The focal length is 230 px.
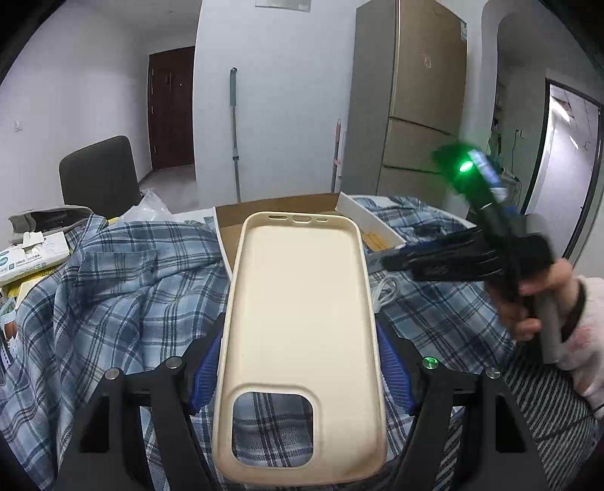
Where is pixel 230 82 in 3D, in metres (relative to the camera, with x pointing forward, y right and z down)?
(0.991, -0.402, -0.967)

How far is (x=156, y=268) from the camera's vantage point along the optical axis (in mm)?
255

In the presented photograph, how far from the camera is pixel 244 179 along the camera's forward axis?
1.360 metres

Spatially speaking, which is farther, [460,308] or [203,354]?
[460,308]

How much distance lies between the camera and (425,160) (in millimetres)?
1051

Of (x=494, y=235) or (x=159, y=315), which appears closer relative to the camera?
(x=494, y=235)

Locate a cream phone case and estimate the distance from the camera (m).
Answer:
(302,321), 0.109 m

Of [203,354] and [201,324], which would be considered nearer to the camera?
[203,354]

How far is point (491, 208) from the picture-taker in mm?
118

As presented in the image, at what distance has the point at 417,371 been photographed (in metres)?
0.070

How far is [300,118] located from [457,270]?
1.381 metres

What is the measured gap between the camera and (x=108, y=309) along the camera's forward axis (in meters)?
0.189

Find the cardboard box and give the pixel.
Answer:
(279, 207)

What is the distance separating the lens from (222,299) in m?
0.256

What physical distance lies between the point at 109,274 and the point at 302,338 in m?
0.258

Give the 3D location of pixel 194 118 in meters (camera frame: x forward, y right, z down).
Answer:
(1.055, -0.610, -0.782)

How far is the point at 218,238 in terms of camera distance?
27.8cm

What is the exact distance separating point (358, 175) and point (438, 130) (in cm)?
56.0

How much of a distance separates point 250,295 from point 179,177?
11.652 feet
